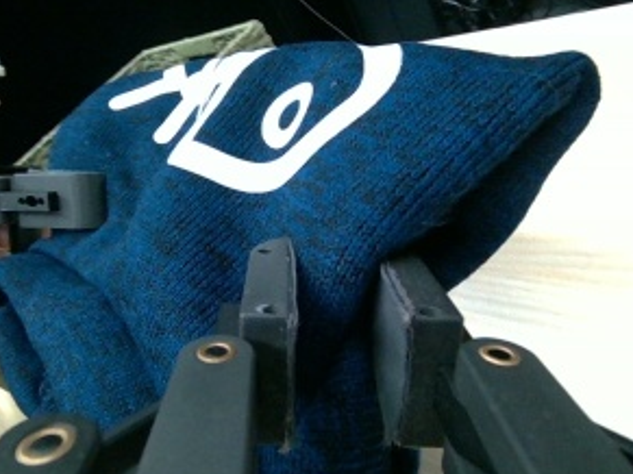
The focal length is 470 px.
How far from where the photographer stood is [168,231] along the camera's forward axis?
120mm

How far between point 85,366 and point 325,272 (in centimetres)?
8.7

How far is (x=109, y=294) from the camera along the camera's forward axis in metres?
0.15

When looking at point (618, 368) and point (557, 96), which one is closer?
point (557, 96)

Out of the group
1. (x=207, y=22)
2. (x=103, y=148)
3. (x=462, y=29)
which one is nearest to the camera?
(x=103, y=148)

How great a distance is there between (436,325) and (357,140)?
4.3 centimetres

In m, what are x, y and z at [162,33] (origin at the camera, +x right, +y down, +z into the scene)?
(-0.420, -0.552, 1.255)

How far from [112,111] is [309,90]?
137 millimetres

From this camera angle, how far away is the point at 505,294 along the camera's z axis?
0.877 ft

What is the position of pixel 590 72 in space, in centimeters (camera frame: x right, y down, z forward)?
(4.9, -2.9, 8.8)

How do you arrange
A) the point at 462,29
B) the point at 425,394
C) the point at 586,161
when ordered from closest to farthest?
the point at 425,394
the point at 586,161
the point at 462,29

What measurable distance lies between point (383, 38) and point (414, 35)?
0.10m

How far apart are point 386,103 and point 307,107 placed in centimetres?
2.7

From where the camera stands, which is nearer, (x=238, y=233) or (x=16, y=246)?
(x=238, y=233)

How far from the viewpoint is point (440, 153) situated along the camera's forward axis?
8.5cm

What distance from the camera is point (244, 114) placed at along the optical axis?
138mm

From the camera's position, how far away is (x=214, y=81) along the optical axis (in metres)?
0.17

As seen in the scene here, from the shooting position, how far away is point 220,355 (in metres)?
0.07

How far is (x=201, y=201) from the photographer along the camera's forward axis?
123 mm

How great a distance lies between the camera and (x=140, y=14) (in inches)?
47.23

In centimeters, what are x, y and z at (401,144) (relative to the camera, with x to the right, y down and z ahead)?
(1.6, -1.7, 9.0)

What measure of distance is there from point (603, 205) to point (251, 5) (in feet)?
4.65

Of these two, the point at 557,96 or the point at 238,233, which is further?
the point at 238,233
